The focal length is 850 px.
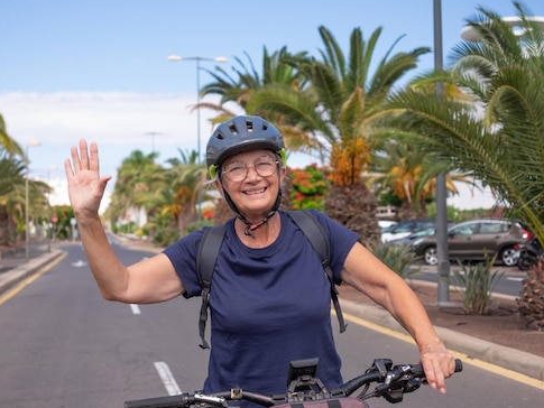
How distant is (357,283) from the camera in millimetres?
3321

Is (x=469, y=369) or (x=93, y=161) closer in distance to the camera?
(x=93, y=161)

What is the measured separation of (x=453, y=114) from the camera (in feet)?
40.7

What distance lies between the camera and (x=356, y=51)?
851 inches

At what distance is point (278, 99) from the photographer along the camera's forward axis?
812 inches

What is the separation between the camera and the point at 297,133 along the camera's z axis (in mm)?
22051

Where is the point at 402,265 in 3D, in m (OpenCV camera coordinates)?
(2.78, 1.30, 18.18)

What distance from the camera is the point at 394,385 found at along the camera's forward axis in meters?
2.85

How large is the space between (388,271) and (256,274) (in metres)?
0.53

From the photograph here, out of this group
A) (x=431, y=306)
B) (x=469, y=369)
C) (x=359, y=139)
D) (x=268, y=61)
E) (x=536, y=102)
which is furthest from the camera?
(x=268, y=61)

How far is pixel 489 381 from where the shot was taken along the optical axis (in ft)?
27.9

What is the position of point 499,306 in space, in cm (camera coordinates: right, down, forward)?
(388, 175, 1455)

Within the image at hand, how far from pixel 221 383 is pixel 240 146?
0.87m

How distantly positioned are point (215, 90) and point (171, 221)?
3699 cm

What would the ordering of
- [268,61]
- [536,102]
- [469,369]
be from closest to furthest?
[469,369], [536,102], [268,61]

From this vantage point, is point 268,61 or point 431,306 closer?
point 431,306

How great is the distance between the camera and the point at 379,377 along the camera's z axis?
2.83 metres

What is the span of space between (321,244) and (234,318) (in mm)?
442

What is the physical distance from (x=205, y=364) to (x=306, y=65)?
12660mm

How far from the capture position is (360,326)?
13.3 m

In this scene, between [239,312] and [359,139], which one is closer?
[239,312]

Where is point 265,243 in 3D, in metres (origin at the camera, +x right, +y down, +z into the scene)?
(-0.03, 0.15, 3.20)

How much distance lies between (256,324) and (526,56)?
11103mm
